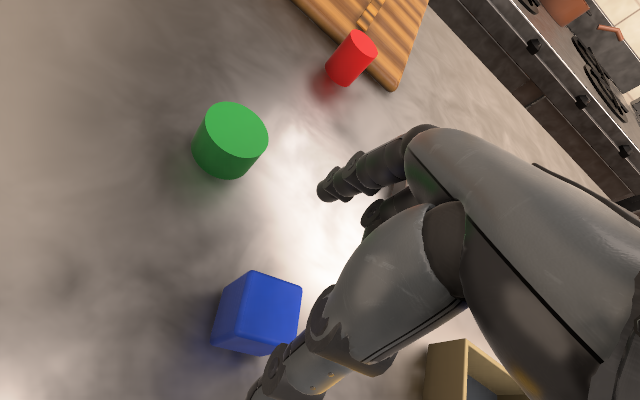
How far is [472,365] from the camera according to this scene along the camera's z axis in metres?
0.277

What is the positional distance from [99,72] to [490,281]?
25.4 centimetres

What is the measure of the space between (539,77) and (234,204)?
160.8cm

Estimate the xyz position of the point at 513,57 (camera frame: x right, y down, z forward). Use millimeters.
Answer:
(785, -578, 1403)

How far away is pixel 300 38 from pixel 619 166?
1827mm

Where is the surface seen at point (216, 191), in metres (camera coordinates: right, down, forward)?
(-0.070, -0.006, 0.234)

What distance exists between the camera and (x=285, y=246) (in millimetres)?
246

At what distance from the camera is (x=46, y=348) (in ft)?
0.498

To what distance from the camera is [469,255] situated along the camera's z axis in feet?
0.241

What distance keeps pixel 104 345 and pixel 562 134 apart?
189.5 centimetres

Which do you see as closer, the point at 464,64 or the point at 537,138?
the point at 464,64

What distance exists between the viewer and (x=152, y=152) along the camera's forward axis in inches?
8.64

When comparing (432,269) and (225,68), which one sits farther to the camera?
(225,68)

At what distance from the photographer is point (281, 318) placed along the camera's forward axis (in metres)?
0.177

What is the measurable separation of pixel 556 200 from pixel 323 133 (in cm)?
26.8

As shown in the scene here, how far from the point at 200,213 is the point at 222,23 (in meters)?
0.190

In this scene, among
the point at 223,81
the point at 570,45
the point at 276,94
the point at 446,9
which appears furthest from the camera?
the point at 570,45

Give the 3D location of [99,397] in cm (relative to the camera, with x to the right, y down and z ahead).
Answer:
(-9.9, 8.8, 15.5)

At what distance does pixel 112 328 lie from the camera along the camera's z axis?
0.168 meters

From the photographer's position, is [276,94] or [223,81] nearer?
[223,81]

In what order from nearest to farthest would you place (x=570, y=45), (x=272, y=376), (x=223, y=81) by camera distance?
(x=272, y=376)
(x=223, y=81)
(x=570, y=45)

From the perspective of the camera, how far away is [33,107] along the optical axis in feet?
0.627

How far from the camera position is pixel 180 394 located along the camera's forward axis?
0.566 ft
